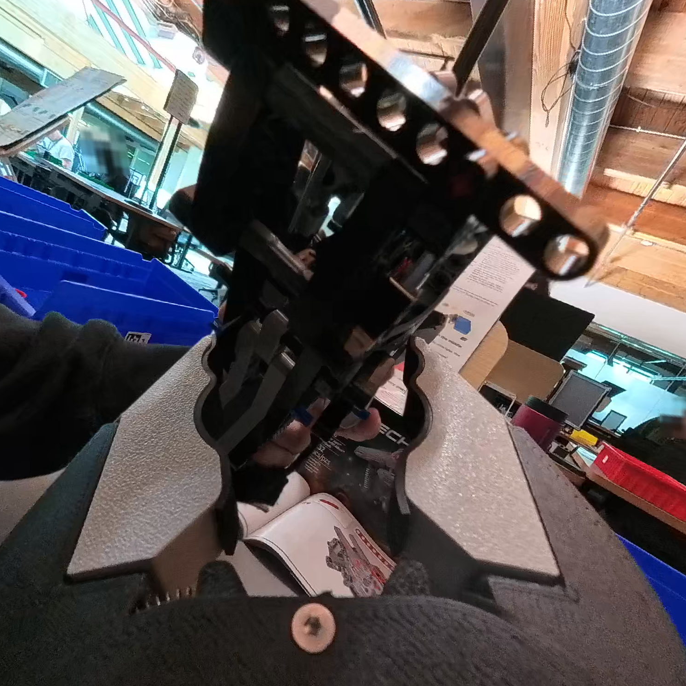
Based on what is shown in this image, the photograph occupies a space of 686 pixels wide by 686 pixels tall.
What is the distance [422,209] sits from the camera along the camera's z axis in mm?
85

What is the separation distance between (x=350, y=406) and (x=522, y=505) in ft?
0.237

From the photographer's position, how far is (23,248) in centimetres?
51.3

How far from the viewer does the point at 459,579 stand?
0.064m

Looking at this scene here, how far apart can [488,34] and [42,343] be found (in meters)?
1.177

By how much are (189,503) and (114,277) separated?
71.7 cm

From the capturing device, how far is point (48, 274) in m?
0.555

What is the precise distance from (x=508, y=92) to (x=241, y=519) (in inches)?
145.89

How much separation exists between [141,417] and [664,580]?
2.235 ft

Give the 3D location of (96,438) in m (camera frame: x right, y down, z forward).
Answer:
(-0.056, 0.022, 0.078)

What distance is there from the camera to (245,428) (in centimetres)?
13.9

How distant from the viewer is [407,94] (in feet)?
0.254

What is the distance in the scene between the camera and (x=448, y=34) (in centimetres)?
339.2

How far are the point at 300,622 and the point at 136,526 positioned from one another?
0.034 meters

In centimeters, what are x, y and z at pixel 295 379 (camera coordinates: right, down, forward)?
(-1.7, 1.3, 12.3)

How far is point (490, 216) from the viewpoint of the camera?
7.8 cm

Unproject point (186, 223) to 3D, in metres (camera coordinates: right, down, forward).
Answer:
(-0.048, -0.036, 0.112)

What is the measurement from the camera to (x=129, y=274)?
674 mm
